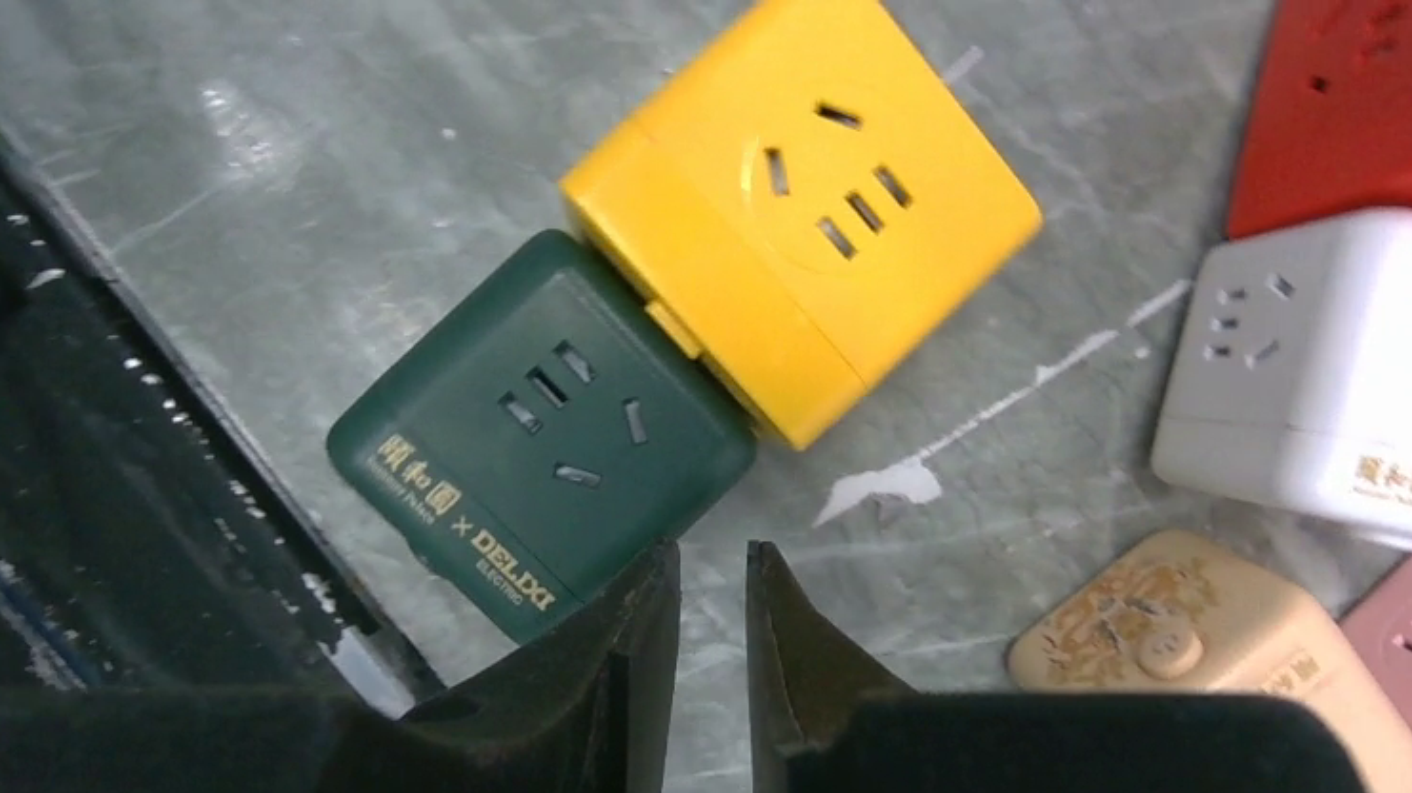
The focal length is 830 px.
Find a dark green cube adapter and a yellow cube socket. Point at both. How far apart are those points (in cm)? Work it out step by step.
Dark green cube adapter: at (544, 443), depth: about 13.9 cm
Yellow cube socket: at (801, 199), depth: about 13.2 cm
Gap in the image plane: about 5.8 cm
Depth gap = 13.9 - 13.2 = 0.7 cm
Total distance = sqrt(gap in the image plane^2 + depth gap^2) = sqrt(5.8^2 + 0.7^2) = 5.8 cm
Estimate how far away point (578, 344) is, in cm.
13.6
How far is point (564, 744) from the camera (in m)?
0.060
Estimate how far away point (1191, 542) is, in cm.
19.8
